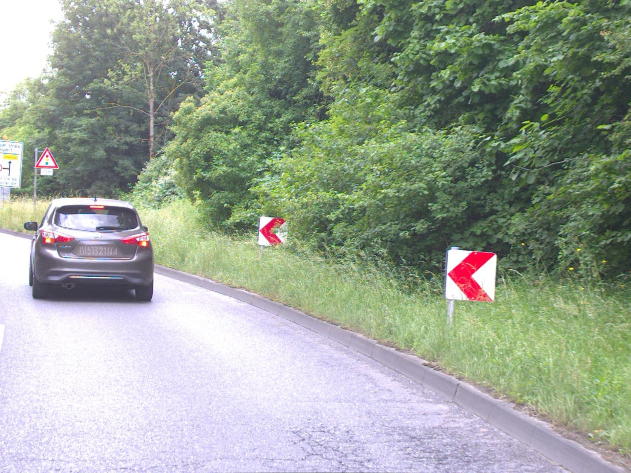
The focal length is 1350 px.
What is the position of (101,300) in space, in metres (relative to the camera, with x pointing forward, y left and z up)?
(20.32, 3.22, -0.95)

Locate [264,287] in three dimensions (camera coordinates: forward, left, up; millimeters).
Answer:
(21036, 791, -788)

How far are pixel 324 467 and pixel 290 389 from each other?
10.6ft

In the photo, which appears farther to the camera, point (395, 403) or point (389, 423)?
point (395, 403)

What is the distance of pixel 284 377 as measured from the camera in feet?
40.3

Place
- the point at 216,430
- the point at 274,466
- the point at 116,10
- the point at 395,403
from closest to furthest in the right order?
the point at 274,466 < the point at 216,430 < the point at 395,403 < the point at 116,10

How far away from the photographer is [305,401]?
35.5ft

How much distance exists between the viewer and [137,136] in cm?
6760

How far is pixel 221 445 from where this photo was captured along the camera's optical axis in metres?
8.63

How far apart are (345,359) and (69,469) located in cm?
610

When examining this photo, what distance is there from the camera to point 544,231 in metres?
17.6

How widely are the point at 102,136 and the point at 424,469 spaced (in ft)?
195

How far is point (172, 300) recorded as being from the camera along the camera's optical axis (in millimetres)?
20857

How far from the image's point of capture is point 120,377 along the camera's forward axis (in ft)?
38.8

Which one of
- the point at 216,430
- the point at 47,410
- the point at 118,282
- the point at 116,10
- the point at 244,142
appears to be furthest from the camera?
the point at 116,10

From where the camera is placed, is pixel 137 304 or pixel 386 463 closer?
pixel 386 463

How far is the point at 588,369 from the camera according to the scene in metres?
9.00

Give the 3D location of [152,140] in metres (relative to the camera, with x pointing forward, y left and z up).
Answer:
(68.11, 8.21, 4.80)

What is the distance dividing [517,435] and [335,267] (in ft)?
30.8

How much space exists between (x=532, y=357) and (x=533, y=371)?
0.24 m

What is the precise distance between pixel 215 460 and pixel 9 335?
7525mm

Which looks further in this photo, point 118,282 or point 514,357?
point 118,282

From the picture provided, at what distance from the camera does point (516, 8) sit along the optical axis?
17872 mm
